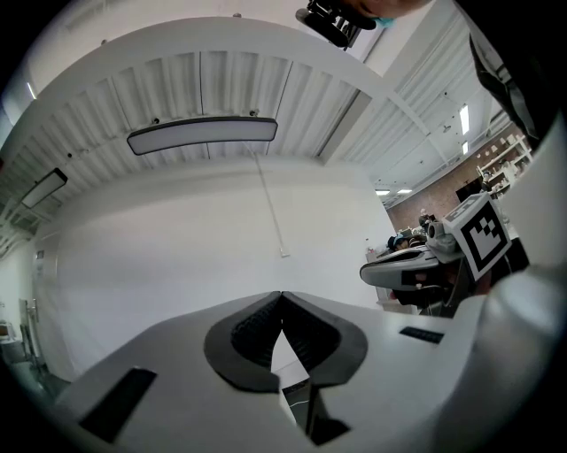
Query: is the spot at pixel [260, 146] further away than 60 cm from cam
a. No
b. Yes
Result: b
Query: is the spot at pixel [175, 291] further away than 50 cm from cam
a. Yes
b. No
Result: a
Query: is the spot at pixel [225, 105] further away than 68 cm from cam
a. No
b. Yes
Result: b
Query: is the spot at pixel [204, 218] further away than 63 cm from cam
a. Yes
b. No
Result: a
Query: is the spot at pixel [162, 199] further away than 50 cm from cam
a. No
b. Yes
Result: b
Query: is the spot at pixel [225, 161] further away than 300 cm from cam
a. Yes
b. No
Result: b
